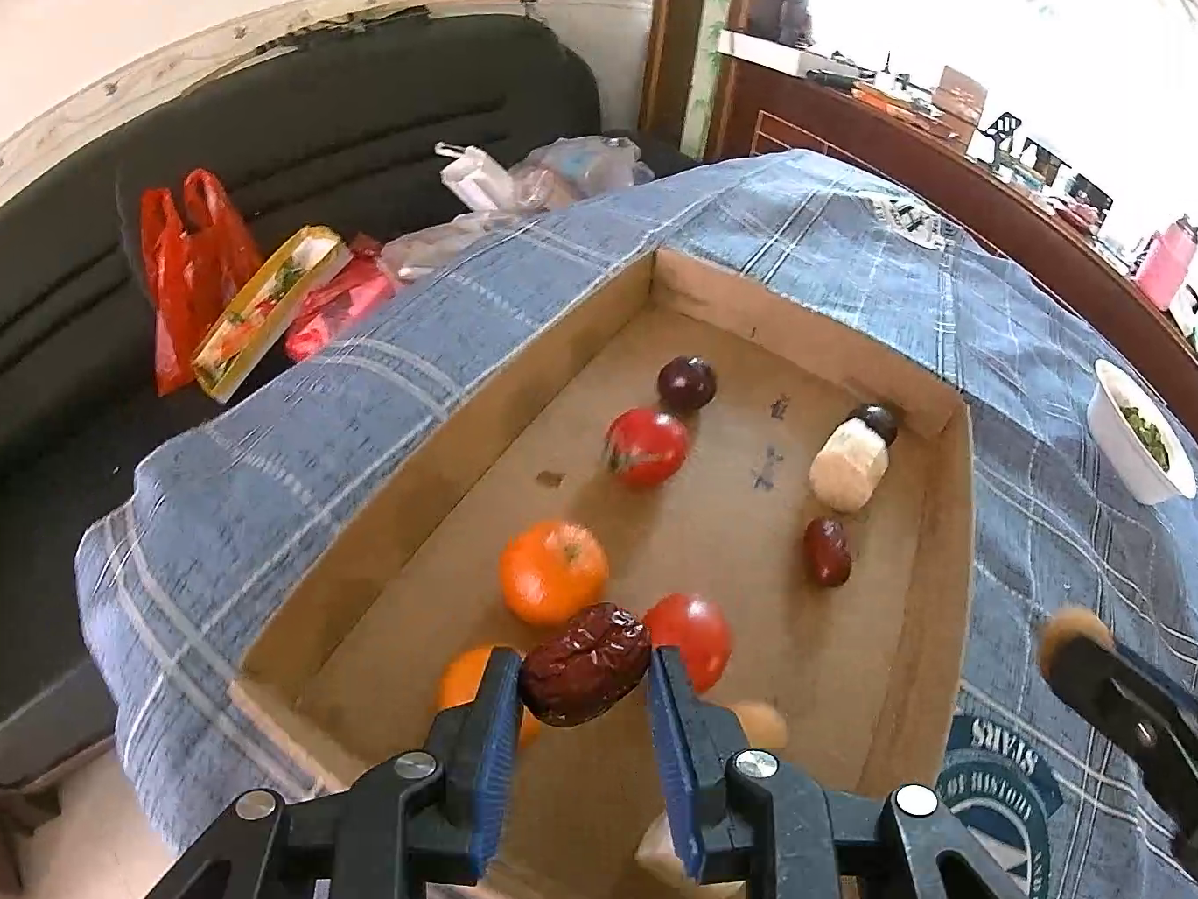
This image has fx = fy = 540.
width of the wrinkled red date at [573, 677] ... 0.019 m
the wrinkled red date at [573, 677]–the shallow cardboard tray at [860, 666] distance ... 0.140 m
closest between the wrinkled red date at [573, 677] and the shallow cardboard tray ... The wrinkled red date
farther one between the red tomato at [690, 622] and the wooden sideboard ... The wooden sideboard
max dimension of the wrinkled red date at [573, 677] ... 0.031 m
